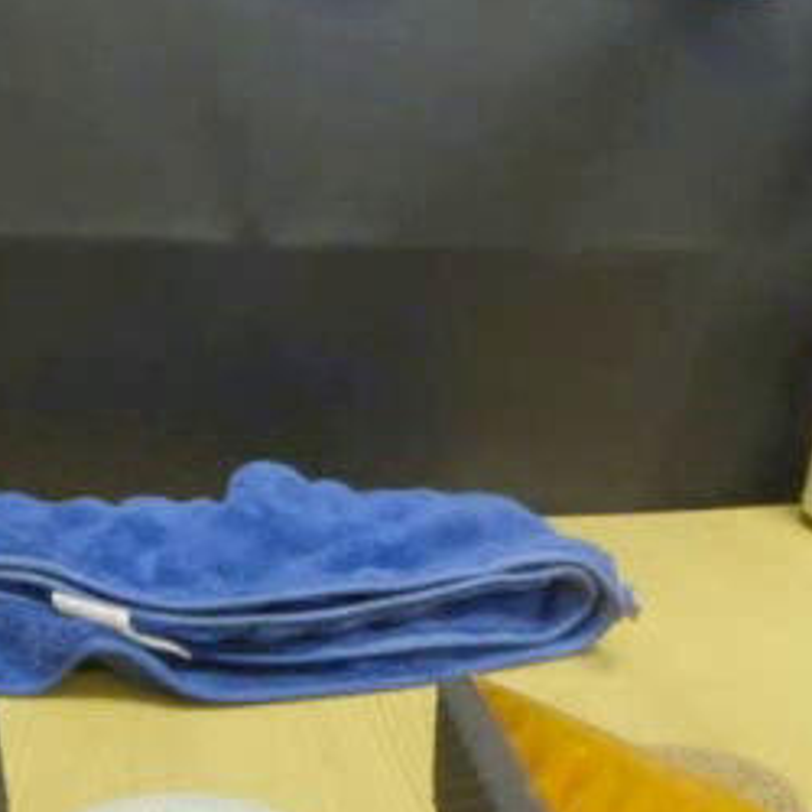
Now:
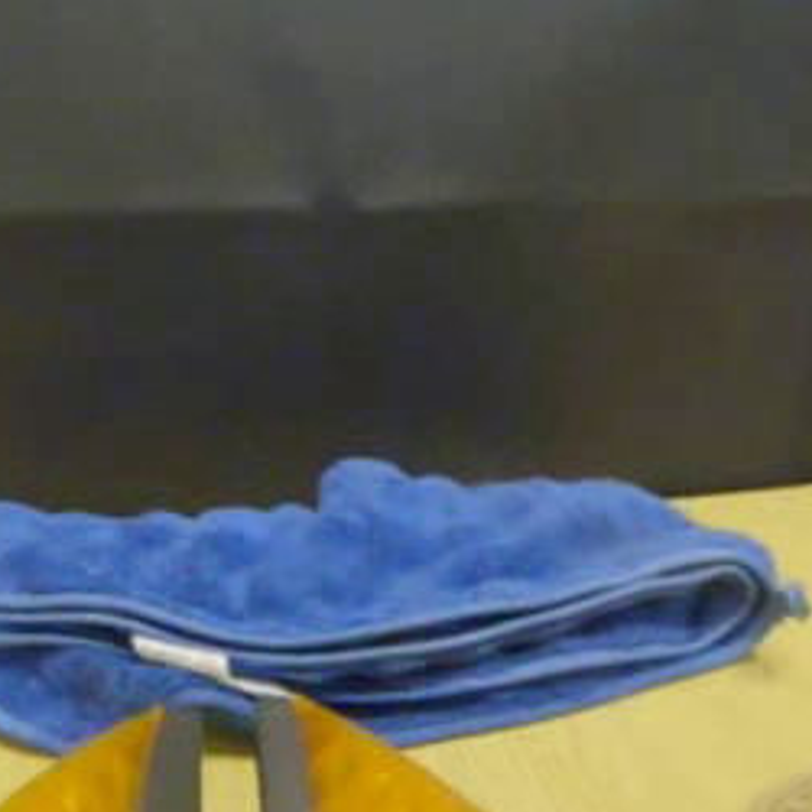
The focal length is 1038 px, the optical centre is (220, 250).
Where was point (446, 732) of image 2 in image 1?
[313, 692]
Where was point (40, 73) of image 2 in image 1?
[4, 111]
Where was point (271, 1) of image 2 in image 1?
[210, 57]
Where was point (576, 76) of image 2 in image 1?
[479, 133]
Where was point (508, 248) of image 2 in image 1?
[408, 283]
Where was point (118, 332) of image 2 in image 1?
[59, 342]
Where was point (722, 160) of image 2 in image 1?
[610, 213]
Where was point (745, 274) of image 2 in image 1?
[626, 315]
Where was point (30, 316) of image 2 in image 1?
out of view
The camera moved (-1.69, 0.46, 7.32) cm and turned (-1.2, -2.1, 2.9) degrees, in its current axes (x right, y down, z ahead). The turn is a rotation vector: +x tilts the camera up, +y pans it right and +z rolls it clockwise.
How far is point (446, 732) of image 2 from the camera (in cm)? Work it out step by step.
Same point in image 1: (313, 692)
Lens distortion: too large to triangulate
Depth ≈ 32.8 cm
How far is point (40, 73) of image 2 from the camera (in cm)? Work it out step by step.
Same point in image 1: (4, 111)
Lens distortion: too large to triangulate
Depth ≈ 51.1 cm
